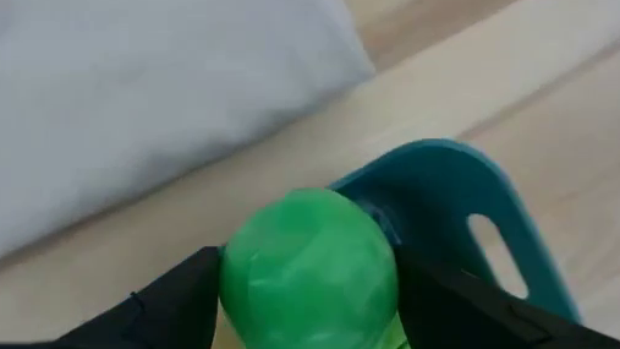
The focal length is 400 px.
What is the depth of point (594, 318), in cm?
18.7
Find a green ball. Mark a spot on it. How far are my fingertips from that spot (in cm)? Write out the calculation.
Where the fingertips would meet: pixel (304, 260), depth ≈ 10.9 cm
Green ball: pixel (307, 289), depth ≈ 7.7 cm
Forward = object depth - fingertip depth = 7.7 - 10.9 = -3.2 cm
Right of the fingertips ≈ -0.3 cm
Down from the fingertips ≈ 0.0 cm
Total distance = √(forward² + right² + down²) = √((-3.2)² + (-0.3)² + 0.0²) = 3.2 cm
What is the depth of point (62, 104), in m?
0.135
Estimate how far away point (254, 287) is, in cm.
8.0
